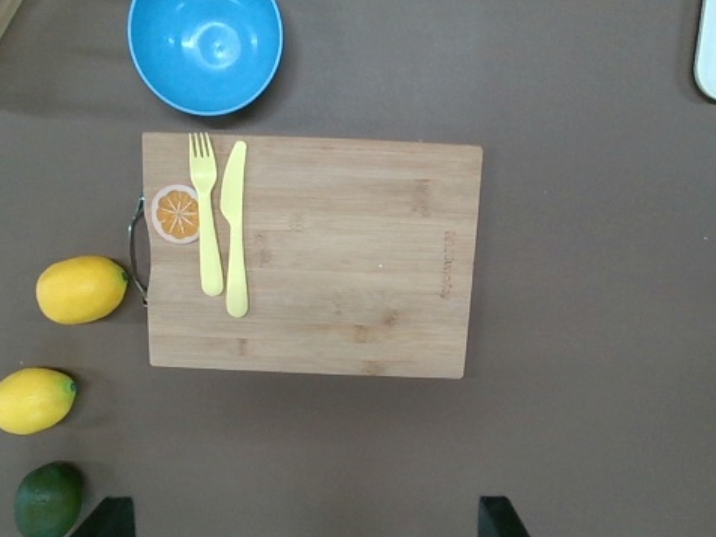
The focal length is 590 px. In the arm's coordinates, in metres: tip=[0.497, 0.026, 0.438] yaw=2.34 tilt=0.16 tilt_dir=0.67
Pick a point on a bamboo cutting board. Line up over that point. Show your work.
Bamboo cutting board: at (361, 226)
Going straight down, the gripper lands at: (341, 246)
Error right in the picture ≈ 0.022 m
Error up in the picture ≈ 0.019 m
Picture right, in the arm's axes = (cos(yaw), sin(yaw)) = (cos(2.34), sin(2.34)) = (-0.696, 0.718)
Picture up, in the arm's axes = (-sin(yaw), cos(yaw)) = (-0.718, -0.696)
Move = error right × picture right + error up × picture up = 0.022 × (-0.696, 0.718) + 0.019 × (-0.718, -0.696) = (-0.029, 0.003) m
Target = tip + move = (0.497, 0.026) + (-0.029, 0.003) = (0.468, 0.029) m
Length of the move = √((-0.029)² + 0.003²) = 0.029 m
Lined up before the move (within 0.02 m)? 0.029 ≥ 0.02, so no
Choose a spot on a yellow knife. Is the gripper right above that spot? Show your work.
Yellow knife: at (230, 196)
Going straight down, the gripper lands at: (341, 246)
Error right in the picture ≈ -0.106 m
Error up in the picture ≈ 0.051 m
Picture right, in the arm's axes = (cos(yaw), sin(yaw)) = (cos(2.34), sin(2.34)) = (-0.696, 0.718)
Picture up, in the arm's axes = (-sin(yaw), cos(yaw)) = (-0.718, -0.696)
Move = error right × picture right + error up × picture up = -0.106 × (-0.696, 0.718) + 0.051 × (-0.718, -0.696) = (0.037, -0.112) m
Target = tip + move = (0.497, 0.026) + (0.037, -0.112) = (0.534, -0.086) m
Length of the move = √(0.037² + (-0.112)²) = 0.118 m
Lined up (within 0.02 m)? 0.118 ≥ 0.02, so no
